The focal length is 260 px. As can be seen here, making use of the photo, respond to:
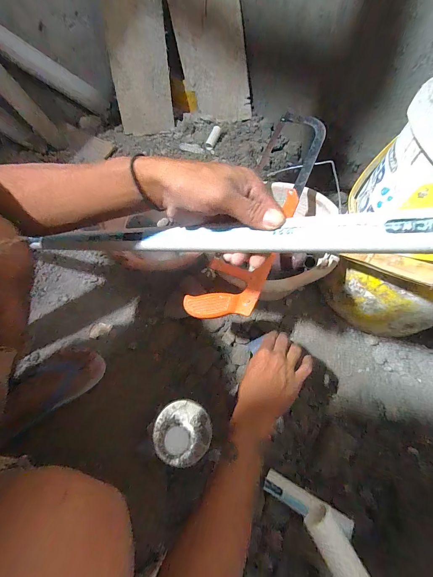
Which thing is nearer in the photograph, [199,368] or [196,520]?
[196,520]

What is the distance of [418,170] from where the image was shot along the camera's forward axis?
0.338 meters

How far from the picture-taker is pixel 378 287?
17.76 inches

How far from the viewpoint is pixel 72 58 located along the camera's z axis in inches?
39.17

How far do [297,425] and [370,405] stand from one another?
0.144 m

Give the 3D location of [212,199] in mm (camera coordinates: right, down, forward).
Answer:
(-4, -78, 231)

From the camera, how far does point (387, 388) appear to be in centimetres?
51.1

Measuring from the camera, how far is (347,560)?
0.273m

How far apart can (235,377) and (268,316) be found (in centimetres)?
15.1

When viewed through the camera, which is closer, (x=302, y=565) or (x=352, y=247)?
(x=352, y=247)

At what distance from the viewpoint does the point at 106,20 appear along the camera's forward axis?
3.098 ft

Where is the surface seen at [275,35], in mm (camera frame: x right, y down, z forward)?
(193, -832, 870)

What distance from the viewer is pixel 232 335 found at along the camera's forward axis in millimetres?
593

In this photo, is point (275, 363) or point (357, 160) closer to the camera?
point (275, 363)

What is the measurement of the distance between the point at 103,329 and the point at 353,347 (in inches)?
22.45

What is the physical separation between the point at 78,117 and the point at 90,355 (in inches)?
39.78

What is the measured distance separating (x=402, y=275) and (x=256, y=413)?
27.4 cm

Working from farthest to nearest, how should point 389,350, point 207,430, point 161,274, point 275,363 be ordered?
1. point 161,274
2. point 389,350
3. point 207,430
4. point 275,363

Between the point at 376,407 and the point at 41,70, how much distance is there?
1447 mm

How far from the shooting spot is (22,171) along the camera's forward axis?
288 millimetres

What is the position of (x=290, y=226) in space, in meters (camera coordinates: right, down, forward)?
(0.066, -0.054, 0.233)

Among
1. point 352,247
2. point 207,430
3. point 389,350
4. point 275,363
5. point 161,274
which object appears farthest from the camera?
point 161,274

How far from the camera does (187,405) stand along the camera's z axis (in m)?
0.471
